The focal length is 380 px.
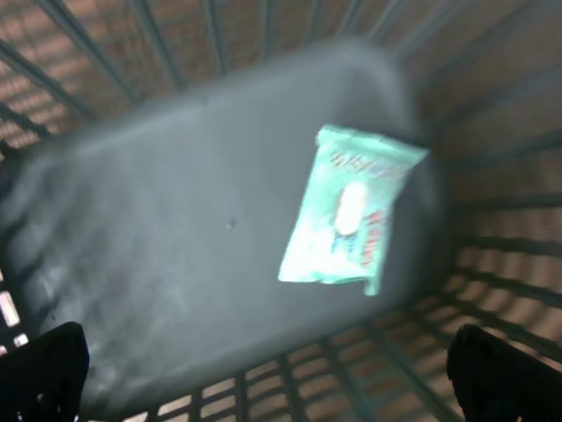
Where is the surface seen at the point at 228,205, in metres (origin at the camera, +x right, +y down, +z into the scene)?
(-0.044, -0.004, 0.317)

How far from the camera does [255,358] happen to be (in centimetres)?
31.8

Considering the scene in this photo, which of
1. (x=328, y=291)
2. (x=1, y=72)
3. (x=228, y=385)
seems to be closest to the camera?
(x=1, y=72)

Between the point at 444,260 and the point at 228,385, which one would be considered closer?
the point at 228,385

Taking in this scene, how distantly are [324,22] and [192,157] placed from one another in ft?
0.483

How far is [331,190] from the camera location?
0.313 meters

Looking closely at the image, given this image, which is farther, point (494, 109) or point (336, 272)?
point (336, 272)

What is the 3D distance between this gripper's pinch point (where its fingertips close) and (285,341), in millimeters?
237

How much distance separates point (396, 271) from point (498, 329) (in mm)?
95

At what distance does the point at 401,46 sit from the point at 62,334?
0.313 meters

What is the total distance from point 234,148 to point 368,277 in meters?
0.154

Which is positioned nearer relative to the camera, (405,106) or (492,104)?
(492,104)

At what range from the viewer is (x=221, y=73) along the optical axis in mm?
303

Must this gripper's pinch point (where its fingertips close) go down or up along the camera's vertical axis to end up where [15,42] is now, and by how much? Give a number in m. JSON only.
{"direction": "up", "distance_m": 0.118}

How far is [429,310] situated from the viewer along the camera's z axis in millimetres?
300

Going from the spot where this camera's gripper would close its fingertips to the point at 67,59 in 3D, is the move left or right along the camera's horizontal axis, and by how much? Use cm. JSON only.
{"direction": "left", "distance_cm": 11.7}

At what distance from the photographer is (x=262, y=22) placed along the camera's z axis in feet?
0.842

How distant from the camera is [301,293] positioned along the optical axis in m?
0.322

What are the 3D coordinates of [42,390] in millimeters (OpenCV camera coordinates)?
(-49, 37, 76)

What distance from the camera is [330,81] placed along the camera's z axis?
0.330 m

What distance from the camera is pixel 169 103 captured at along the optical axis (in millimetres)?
310

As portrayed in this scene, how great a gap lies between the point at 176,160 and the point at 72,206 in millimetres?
93

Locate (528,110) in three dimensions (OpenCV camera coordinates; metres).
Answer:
(0.143, -0.058, 0.224)

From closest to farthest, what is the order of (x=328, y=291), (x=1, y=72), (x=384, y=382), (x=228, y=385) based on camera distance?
(x=1, y=72) < (x=384, y=382) < (x=228, y=385) < (x=328, y=291)

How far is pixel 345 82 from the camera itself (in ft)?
1.088

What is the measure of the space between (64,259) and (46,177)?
0.069 metres

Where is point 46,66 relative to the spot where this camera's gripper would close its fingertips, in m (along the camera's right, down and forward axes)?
(-0.128, -0.116, 0.113)
